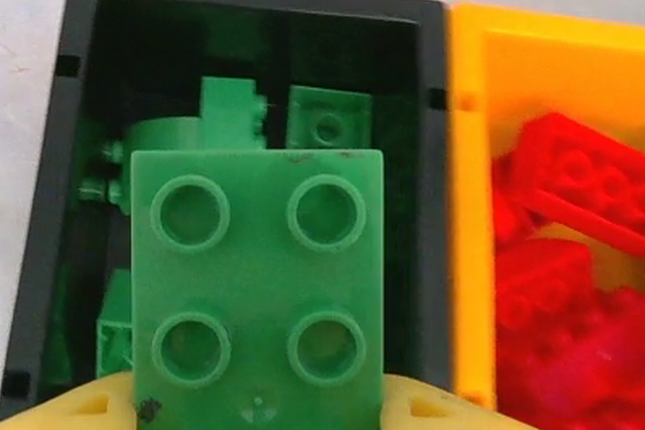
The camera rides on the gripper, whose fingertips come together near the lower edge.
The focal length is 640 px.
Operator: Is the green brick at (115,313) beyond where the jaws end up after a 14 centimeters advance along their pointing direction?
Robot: no
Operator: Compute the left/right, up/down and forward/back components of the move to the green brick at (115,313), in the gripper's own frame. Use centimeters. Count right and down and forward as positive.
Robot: [-4.8, 6.4, 10.5]
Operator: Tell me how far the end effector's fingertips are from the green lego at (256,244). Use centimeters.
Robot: 3.0
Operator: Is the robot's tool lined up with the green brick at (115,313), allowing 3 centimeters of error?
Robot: no
